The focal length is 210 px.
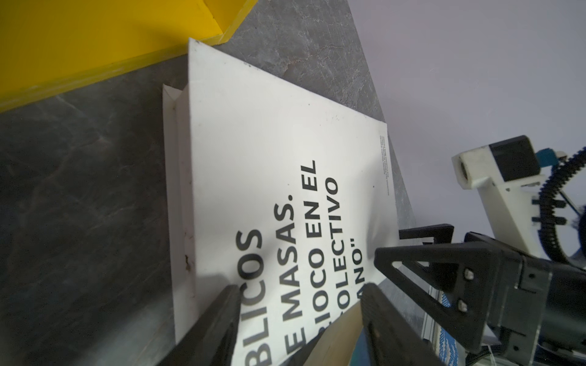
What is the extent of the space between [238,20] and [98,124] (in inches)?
4.25

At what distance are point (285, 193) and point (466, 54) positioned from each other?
40.6cm

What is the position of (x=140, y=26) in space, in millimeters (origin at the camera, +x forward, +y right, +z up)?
(113, -86, 79)

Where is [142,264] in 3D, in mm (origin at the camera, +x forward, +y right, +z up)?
(108, -81, -41)

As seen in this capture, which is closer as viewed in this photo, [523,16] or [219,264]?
[219,264]

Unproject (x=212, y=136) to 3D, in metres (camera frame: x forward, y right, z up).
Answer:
(0.099, -0.040, 0.020)

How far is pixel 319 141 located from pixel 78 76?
13.5 cm

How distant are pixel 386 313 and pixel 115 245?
12.5 cm

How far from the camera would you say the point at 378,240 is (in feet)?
0.661

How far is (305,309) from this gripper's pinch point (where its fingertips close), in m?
0.041

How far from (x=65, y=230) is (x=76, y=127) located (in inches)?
1.77

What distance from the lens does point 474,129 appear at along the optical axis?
0.375 meters

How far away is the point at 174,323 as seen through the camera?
11.4 centimetres

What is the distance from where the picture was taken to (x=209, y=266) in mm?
91

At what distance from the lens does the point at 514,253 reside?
0.134 m

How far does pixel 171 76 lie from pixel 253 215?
0.331 ft

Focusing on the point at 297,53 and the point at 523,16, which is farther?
the point at 523,16

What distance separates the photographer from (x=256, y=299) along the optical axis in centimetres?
10.5

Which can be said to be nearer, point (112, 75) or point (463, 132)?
point (112, 75)

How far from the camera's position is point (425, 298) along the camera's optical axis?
15.3cm

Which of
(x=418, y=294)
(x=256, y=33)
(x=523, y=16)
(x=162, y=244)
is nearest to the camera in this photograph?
(x=162, y=244)

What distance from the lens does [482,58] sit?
0.331 meters

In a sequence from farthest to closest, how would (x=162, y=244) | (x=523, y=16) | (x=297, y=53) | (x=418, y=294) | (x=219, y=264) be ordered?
(x=523, y=16), (x=297, y=53), (x=418, y=294), (x=162, y=244), (x=219, y=264)

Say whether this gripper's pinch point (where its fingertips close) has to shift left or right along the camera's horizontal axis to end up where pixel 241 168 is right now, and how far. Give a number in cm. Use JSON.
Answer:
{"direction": "left", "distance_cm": 2.8}

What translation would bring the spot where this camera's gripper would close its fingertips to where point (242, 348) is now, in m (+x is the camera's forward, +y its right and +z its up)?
(0.003, -0.025, -0.023)

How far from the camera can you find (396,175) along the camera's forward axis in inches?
15.34

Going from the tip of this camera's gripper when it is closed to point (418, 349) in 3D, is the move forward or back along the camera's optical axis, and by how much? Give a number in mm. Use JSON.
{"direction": "back", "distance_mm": 37}
